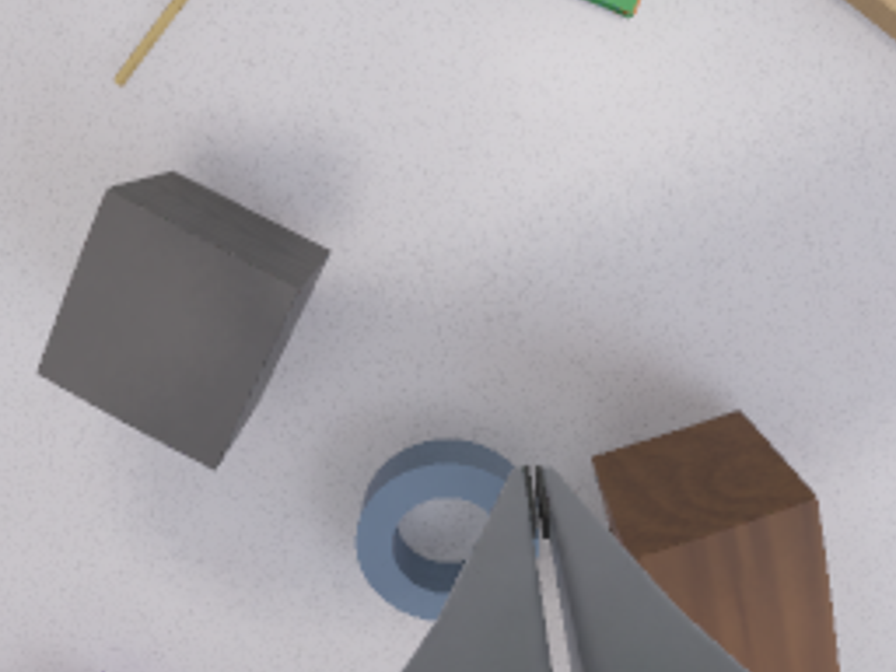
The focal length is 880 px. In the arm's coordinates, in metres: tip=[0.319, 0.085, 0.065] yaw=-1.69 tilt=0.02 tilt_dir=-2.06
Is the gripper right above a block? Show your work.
Block: at (733, 551)
Spot straight below the gripper: (504, 342)
Gap right in the image ≈ 0.051 m
Gap up in the image ≈ -0.037 m
Image right, in the arm's axes = (cos(yaw), sin(yaw)) = (cos(-1.69), sin(-1.69)) = (-0.119, -0.993)
Image up, in the arm's axes = (-sin(yaw), cos(yaw)) = (0.993, -0.119)
Move = gap right · image right + gap up · image up = 0.051 · (-0.119, -0.993) + (-0.037) · (0.993, -0.119) = (-0.043, -0.046) m
Goal = tip + move = (0.319, 0.085) + (-0.043, -0.046) = (0.276, 0.039) m
Distance to move = √((-0.043)² + (-0.046)²) = 0.063 m
Lined up (within 0.02 m)? 0.063 ≥ 0.02, so no
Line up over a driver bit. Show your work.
Driver bit: at (176, 1)
Spot straight below the gripper: (504, 342)
Gap right in the image ≈ -0.091 m
Gap up in the image ≈ 0.100 m
Image right, in the arm's axes = (cos(yaw), sin(yaw)) = (cos(-1.69), sin(-1.69)) = (-0.119, -0.993)
Image up, in the arm's axes = (-sin(yaw), cos(yaw)) = (0.993, -0.119)
Move = gap right · image right + gap up · image up = -0.091 · (-0.119, -0.993) + 0.100 · (0.993, -0.119) = (0.110, 0.078) m
Goal = tip + move = (0.319, 0.085) + (0.110, 0.078) = (0.429, 0.163) m
Distance to move = √(0.110² + 0.078²) = 0.135 m
Lined up already (within 0.02 m)? 0.135 ≥ 0.02, so no
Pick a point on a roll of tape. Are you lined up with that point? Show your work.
Roll of tape: at (400, 491)
Spot straight below the gripper: (504, 342)
Gap right in the image ≈ -0.031 m
Gap up in the image ≈ -0.038 m
Image right, in the arm's axes = (cos(yaw), sin(yaw)) = (cos(-1.69), sin(-1.69)) = (-0.119, -0.993)
Image up, in the arm's axes = (-sin(yaw), cos(yaw)) = (0.993, -0.119)
Move = gap right · image right + gap up · image up = -0.031 · (-0.119, -0.993) + (-0.038) · (0.993, -0.119) = (-0.034, 0.035) m
Goal = tip + move = (0.319, 0.085) + (-0.034, 0.035) = (0.285, 0.120) m
Distance to move = √((-0.034)² + 0.035²) = 0.049 m
Lined up (within 0.02 m)? 0.049 ≥ 0.02, so no
